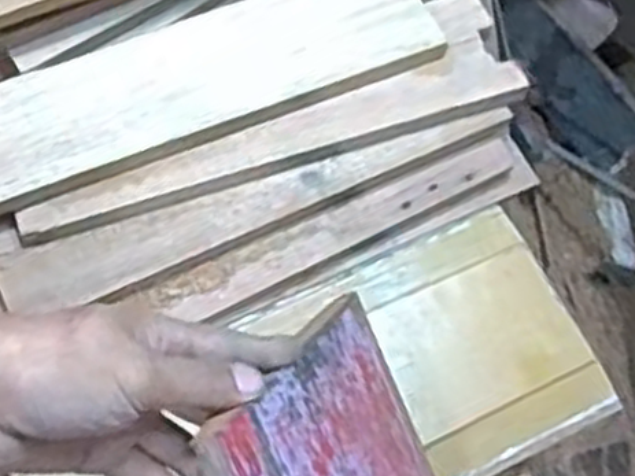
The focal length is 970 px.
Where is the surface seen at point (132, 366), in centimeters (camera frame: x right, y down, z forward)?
(-7.7, 5.3, 39.7)

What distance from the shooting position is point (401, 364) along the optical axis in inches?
30.78

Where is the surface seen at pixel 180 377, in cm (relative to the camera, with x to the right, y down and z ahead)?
(-6.0, 5.9, 41.4)

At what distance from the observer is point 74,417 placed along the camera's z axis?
39.3 cm

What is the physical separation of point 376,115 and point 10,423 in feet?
1.565

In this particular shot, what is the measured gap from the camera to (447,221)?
836 millimetres

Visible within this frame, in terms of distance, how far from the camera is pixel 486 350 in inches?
31.84

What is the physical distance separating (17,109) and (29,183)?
74 millimetres

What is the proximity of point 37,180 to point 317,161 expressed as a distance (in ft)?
0.731

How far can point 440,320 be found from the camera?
80.8 centimetres

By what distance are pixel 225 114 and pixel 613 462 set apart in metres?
0.719

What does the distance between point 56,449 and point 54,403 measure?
3.3 centimetres

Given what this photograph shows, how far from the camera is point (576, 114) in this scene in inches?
52.12

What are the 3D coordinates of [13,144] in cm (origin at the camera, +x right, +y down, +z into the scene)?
(-23.8, -7.3, 72.9)

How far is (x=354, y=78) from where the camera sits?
0.794 m

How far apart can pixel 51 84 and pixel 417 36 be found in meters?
0.301

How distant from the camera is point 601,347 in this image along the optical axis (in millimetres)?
1381

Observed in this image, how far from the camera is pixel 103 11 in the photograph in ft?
2.587
